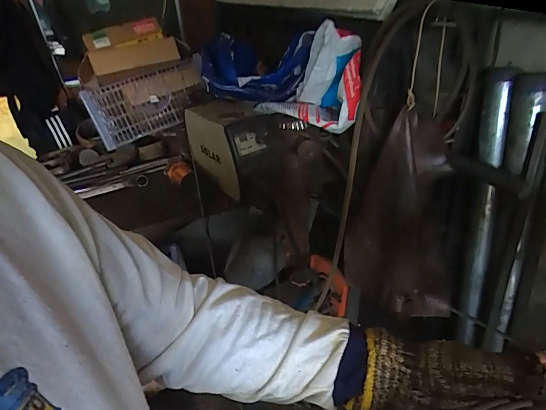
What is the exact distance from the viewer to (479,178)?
1.052 meters

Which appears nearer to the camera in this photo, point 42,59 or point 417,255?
point 417,255

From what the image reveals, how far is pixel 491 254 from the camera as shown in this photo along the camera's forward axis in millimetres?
1133

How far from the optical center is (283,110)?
3.462ft

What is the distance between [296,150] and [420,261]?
0.487m

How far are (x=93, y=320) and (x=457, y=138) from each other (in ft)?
4.464

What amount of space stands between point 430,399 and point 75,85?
75.22 inches

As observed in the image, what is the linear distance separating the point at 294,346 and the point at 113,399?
16.6 centimetres

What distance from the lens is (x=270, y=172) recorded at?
0.865 m

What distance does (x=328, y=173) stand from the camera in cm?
103.9

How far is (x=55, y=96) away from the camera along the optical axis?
1581 mm

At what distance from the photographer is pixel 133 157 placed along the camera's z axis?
1284mm

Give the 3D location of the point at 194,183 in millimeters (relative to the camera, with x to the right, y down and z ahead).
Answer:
(-220, -60, 997)

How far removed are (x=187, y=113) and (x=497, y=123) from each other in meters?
0.948

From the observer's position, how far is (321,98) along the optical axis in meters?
1.130

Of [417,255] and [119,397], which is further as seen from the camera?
[417,255]

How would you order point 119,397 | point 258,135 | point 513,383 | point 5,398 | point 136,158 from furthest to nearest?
point 136,158 → point 258,135 → point 513,383 → point 119,397 → point 5,398

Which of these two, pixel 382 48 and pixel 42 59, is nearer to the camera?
pixel 382 48

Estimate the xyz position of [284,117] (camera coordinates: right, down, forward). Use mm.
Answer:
(34, -251, 1026)

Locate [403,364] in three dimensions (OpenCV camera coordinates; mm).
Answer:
(112, 138, 306)

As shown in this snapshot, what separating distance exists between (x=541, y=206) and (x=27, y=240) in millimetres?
1278

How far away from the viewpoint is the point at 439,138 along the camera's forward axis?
0.851 metres

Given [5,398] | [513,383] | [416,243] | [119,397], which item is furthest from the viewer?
[416,243]
